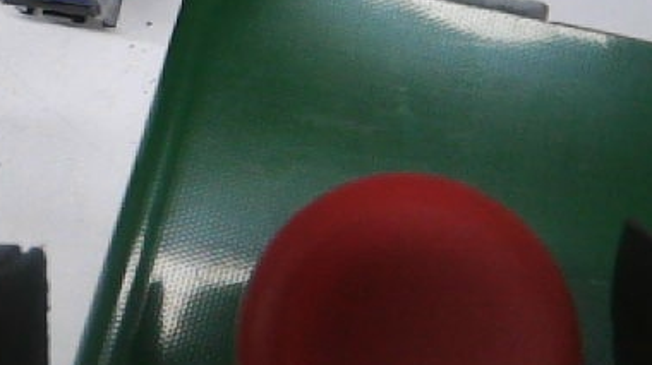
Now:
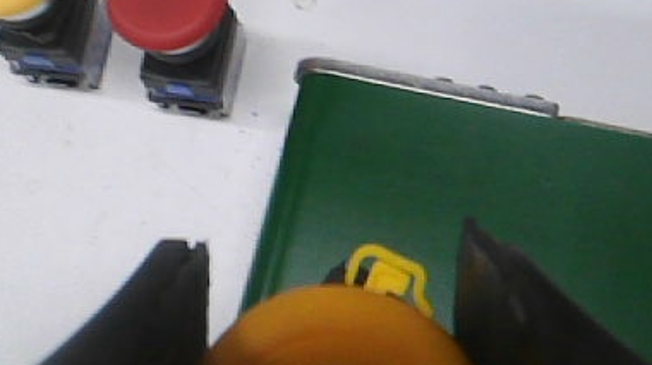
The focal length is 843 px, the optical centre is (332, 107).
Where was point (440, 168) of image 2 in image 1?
[384, 94]
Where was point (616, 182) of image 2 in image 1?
[630, 114]
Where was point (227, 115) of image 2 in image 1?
[111, 24]
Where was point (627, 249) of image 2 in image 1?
[642, 207]
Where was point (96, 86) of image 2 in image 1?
out of view
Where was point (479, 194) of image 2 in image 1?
[438, 131]
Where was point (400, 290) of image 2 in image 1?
hidden
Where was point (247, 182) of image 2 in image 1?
[138, 112]
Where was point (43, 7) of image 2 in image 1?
out of view
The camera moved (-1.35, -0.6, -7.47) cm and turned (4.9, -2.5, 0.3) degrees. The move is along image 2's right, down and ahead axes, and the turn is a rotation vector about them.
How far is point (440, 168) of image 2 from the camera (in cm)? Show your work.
Same point in image 1: (384, 94)
Lens distortion: small
With the camera's turn undone = (384, 94) rotated by (-4.9, 2.5, -0.3) degrees = (421, 166)
Shift in x = 421 - 440 = -19 px
Pixels from centre = 421 - 332 = 89 px
Depth = (focal length × move right - pixels from centre × move ahead) / shift = (843 × (-1.35) - 89 × (-7.47)) / (-19) = (-1138.05 - (-664.83)) / (-19) = -473.22 / (-19) = 24.9 cm
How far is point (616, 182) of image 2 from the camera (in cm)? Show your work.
Same point in image 1: (630, 114)
Lens distortion: small
With the camera's turn undone = (630, 114) rotated by (-4.9, 2.5, -0.3) degrees = (674, 185)
Shift in x = 674 - 616 = 58 px
Pixels from centre = 674 - 332 = 342 px
Depth = (focal length × move right - pixels from centre × move ahead) / shift = (843 × (-1.35) - 342 × (-7.47)) / 58 = (-1138.05 - (-2554.74)) / 58 = 1416.69 / 58 = 24.4 cm
